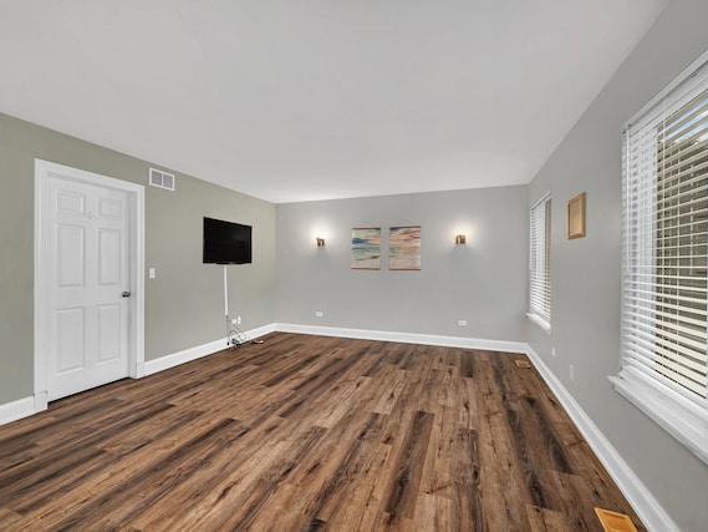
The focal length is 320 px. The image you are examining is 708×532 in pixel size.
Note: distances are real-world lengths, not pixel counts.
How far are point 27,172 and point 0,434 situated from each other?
214 centimetres

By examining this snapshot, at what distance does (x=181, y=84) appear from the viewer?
2.15 metres

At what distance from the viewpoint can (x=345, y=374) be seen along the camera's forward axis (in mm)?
3895

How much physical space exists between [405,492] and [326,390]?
1.61m

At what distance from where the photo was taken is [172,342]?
13.3 feet

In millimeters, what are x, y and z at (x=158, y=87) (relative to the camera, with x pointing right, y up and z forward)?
(-1365, 1237, 2182)

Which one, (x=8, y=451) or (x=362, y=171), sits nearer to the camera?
(x=8, y=451)

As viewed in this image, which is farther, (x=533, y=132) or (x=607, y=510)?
(x=533, y=132)

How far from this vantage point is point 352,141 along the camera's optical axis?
3190 mm

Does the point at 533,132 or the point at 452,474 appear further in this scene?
the point at 533,132

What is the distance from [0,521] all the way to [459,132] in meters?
4.02

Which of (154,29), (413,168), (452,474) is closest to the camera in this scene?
(154,29)

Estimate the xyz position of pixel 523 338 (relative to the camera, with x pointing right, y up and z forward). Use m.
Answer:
(2.55, -1.09, 4.98)

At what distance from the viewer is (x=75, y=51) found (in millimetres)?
1792

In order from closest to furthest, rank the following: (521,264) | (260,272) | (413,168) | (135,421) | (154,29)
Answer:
(154,29)
(135,421)
(413,168)
(521,264)
(260,272)

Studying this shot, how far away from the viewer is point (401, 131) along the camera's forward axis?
2963 mm

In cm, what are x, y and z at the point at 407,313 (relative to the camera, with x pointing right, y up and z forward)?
(90, -81, 552)

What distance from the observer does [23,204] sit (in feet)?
8.68

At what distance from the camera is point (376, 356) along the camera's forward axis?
15.3 ft

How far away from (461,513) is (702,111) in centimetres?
219

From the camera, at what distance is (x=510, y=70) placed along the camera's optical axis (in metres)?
2.06

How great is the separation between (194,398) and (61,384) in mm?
1265

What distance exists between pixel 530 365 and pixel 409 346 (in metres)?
1.68
